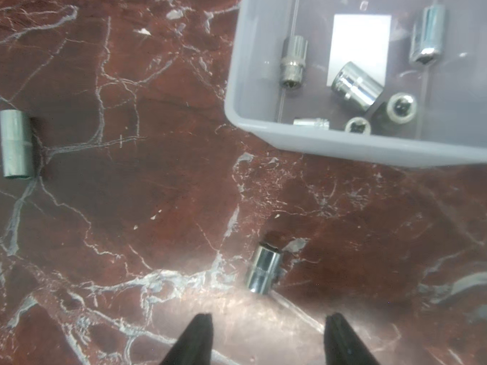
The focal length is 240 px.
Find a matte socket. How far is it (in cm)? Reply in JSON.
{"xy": [16, 149], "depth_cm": 18.0}
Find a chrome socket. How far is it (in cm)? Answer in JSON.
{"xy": [264, 269], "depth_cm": 14.5}
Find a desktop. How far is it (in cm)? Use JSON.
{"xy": [114, 236], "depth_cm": 17.8}
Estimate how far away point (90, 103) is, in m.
0.188
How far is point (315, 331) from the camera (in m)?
0.153
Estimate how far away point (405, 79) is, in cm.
15.3
